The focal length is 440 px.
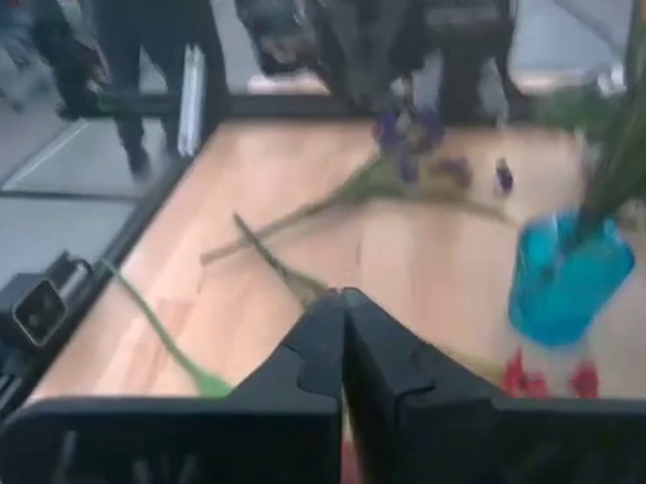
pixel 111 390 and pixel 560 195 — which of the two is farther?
pixel 560 195

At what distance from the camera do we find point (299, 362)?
6.8 cm

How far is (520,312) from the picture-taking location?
0.335 meters

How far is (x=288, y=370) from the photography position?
0.216 feet

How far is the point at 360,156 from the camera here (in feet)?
1.812

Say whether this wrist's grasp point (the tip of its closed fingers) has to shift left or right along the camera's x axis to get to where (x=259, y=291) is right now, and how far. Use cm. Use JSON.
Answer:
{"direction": "left", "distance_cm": 6.0}

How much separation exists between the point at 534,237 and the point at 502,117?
33.6 cm

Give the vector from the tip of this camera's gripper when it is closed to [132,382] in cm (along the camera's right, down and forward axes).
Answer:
(-14.5, 8.7, 20.6)

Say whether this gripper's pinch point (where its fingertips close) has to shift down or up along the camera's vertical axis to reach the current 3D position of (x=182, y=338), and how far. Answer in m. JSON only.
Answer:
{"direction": "down", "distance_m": 0.060}

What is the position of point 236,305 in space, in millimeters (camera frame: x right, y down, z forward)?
(-75, 54, 370)

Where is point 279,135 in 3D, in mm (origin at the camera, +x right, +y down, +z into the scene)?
(-62, -150, 609)

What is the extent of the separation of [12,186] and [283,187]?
83.52 inches

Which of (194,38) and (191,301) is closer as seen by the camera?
(191,301)

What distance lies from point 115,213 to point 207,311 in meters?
1.650

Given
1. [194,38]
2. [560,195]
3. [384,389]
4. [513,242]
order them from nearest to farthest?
[384,389] → [513,242] → [560,195] → [194,38]

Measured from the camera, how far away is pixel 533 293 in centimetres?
31.8

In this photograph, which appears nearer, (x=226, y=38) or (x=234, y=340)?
(x=234, y=340)

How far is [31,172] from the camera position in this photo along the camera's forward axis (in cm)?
211.9

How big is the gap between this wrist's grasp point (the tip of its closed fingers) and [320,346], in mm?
36

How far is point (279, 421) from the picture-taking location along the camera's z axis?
0.111 ft

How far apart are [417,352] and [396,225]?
14.90 inches

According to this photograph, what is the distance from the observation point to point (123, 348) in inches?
13.33

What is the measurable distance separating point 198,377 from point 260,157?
1.058 feet

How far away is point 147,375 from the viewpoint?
0.319 meters

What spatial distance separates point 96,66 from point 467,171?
590mm

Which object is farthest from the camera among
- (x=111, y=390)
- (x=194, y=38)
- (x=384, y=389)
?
(x=194, y=38)

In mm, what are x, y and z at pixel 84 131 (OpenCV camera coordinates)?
(-1400, -650, 2461)
